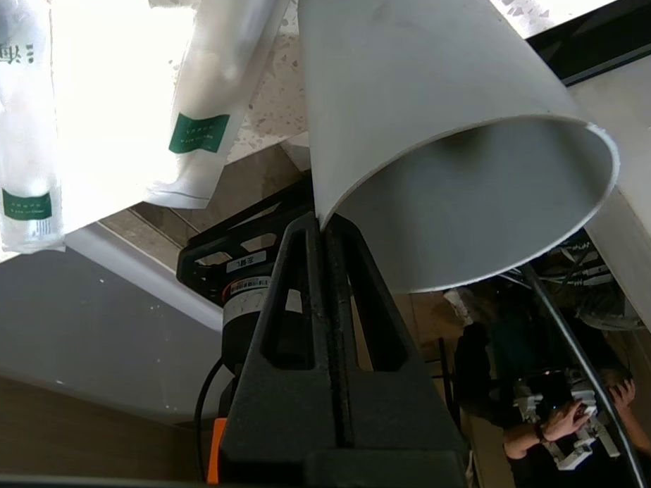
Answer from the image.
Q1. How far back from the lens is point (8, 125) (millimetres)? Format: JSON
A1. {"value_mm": 215}

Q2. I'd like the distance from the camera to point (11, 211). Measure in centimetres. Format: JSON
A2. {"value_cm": 27.0}

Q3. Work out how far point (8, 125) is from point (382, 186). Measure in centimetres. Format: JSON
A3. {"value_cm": 18.6}

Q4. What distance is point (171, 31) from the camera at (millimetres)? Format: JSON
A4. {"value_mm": 200}

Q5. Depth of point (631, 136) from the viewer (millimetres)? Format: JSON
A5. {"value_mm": 265}

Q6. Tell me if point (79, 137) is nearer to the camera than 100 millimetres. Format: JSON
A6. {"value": false}

